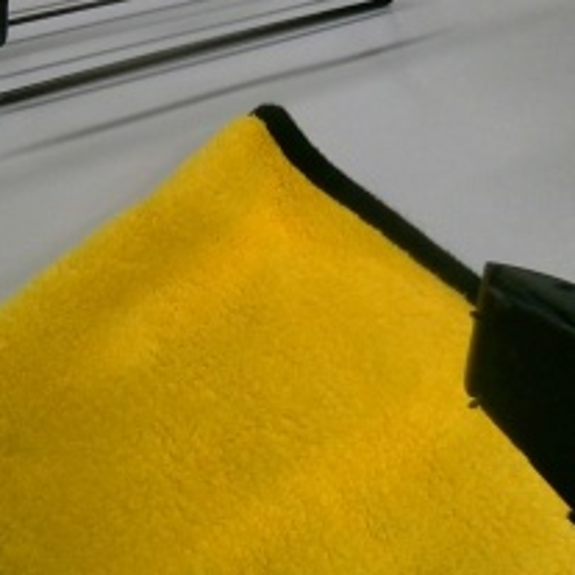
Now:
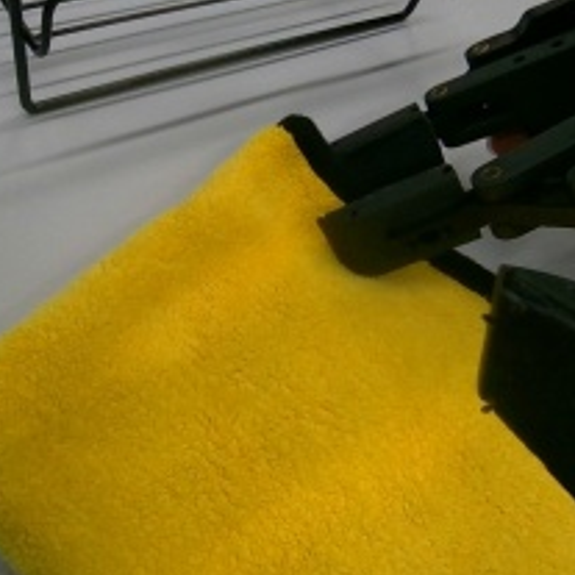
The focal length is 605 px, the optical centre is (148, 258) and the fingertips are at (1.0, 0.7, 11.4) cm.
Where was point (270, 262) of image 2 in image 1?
[238, 261]
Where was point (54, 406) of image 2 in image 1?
[2, 417]
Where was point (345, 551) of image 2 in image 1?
[304, 568]
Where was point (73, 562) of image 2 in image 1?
out of view
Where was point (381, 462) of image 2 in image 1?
[345, 474]
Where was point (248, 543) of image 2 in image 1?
[202, 560]
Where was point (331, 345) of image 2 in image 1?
[298, 350]
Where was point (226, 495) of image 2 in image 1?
[180, 511]
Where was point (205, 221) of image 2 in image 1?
[170, 218]
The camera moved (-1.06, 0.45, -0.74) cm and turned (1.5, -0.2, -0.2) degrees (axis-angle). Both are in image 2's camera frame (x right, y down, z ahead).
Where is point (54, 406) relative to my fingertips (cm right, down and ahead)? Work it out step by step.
Match in image 1: (2, 417)
Lens distortion: small
With the camera's turn undone = (2, 417) rotated by (-1.5, 0.2, 0.2) degrees = (3, 433)
Disparity in x = 3 − 54 = -51 px
Pixels from centre = 3 − 148 = -145 px
Depth = (focal length × move right − pixels from centre × move ahead) ÷ disparity = (605 × (-1.06) − (-145) × (-0.74)) ÷ (-51) = (-641.3 − 107.3) ÷ (-51) = -748.6 ÷ (-51) = 14.7 cm
Right of the camera = (x − centre x) × depth ÷ focal length = (54 − 148) × 14.7 ÷ 605 = -2.3 cm
Down from the camera = (y − centre y) × depth ÷ focal length = (406 − 258) × 14.7 ÷ 605 = 3.6 cm
From the fingertips = (right, down, depth) − fingertips = (-2.3, 3.6, 14.7) − (1.0, 0.7, 11.4) = (-3.3, 2.9, 3.3) cm
Between the fingers? no
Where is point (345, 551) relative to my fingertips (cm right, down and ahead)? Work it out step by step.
Match in image 1: (304, 568)
Lens distortion: small
With the camera's turn undone = (304, 568) rotated by (-1.5, 0.2, 0.2) degrees = (307, 589)
Disparity in x = 307 − 345 = -38 px
Pixels from centre = 307 − 148 = 159 px
Depth = (focal length × move right − pixels from centre × move ahead) ÷ disparity = (605 × (-1.06) − 159 × (-0.74)) ÷ (-38) = (-641.3 − (-117.66)) ÷ (-38) = -523.64 ÷ (-38) = 13.8 cm
Right of the camera = (x − centre x) × depth ÷ focal length = (345 − 148) × 13.8 ÷ 605 = 4.5 cm
Down from the camera = (y − centre y) × depth ÷ focal length = (551 − 258) × 13.8 ÷ 605 = 6.7 cm
From the fingertips = (right, down, depth) − fingertips = (4.5, 6.7, 13.8) − (1.0, 0.7, 11.4) = (3.5, 6.0, 2.4) cm
Between the fingers? no
